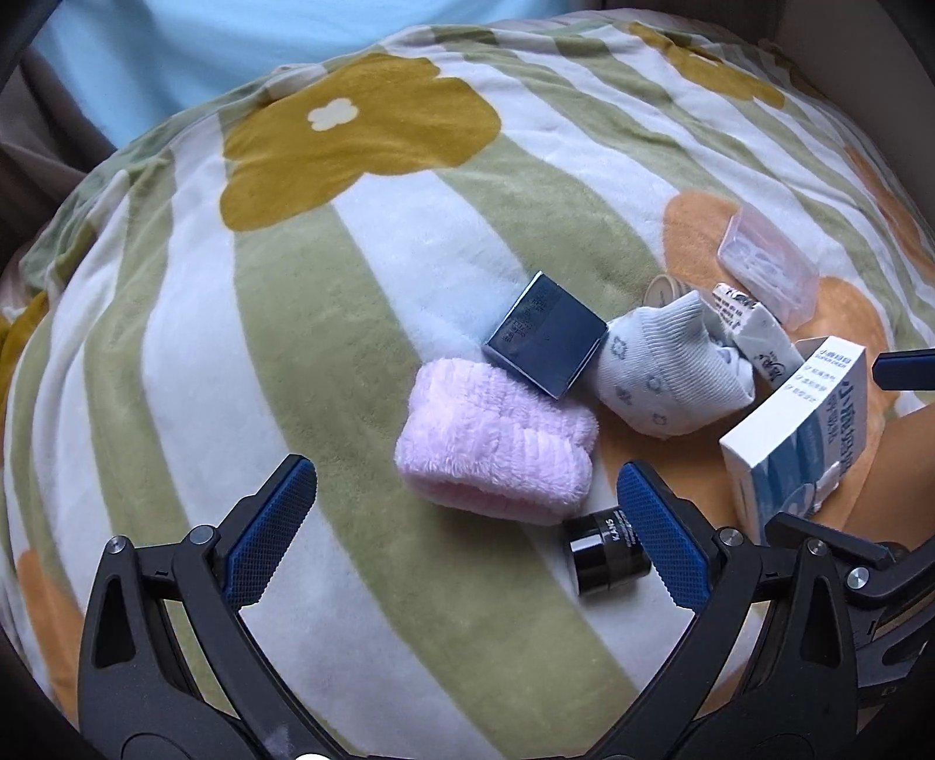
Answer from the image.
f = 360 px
If you kept only the pixel columns with index above width / 2, would the black jar still be visible? yes
Taking min over x of the image's centre point and the tissue pack, which would be picked, the object or the centre? the centre
Switching this landscape shot to portrait by rotating it 90 degrees to the left, is the black jar below or above the tissue pack? below
Looking from the bottom of the picture upward, is the grey sock seen at [666, 368] seen later than the black jar? yes
